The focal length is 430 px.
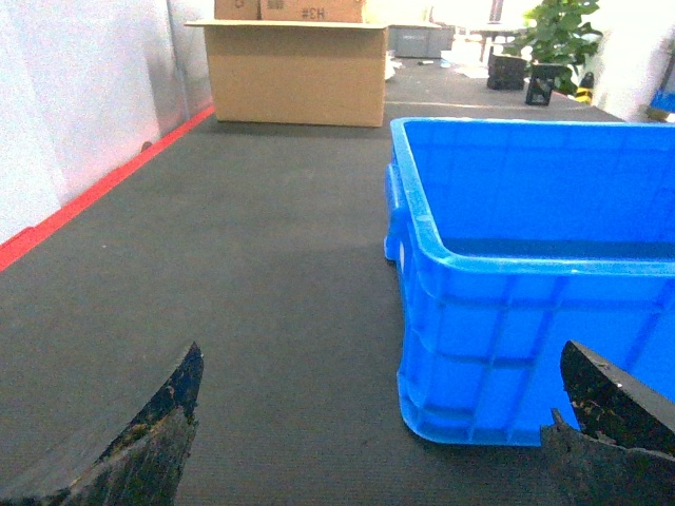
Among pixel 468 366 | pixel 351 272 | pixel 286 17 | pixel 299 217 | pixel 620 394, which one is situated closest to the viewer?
pixel 620 394

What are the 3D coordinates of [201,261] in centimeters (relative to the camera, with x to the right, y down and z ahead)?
(-19.1, 0.0, 55.6)

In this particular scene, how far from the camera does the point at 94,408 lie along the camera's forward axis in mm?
354

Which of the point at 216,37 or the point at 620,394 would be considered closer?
the point at 620,394

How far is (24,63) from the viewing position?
0.626 meters

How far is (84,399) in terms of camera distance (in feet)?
1.192

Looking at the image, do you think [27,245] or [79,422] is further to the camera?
[27,245]

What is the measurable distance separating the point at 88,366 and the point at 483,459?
35.6 centimetres

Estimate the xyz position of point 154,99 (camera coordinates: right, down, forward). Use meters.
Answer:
(-0.471, -0.394, 1.030)

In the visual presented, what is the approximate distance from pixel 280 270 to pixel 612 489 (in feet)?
1.568

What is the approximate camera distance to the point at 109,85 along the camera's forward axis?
0.843 meters

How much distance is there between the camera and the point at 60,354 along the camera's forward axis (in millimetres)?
407

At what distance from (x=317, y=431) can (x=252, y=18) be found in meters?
1.075

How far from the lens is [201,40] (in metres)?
1.259

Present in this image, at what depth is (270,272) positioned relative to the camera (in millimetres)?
536

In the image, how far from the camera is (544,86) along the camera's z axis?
1478mm

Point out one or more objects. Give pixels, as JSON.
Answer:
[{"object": "brown cardboard carton", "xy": [297, 69]}]

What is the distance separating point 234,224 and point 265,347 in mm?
291
